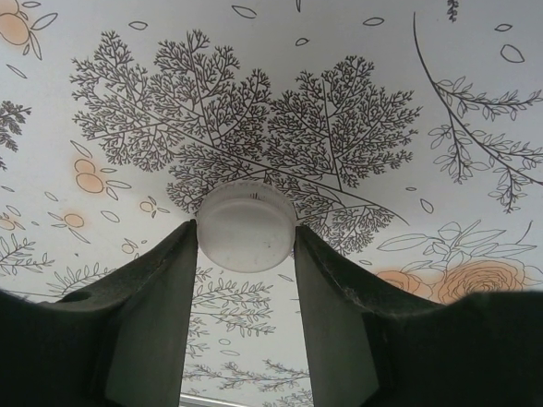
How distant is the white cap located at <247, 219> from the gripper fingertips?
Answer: approx 0.6 inches
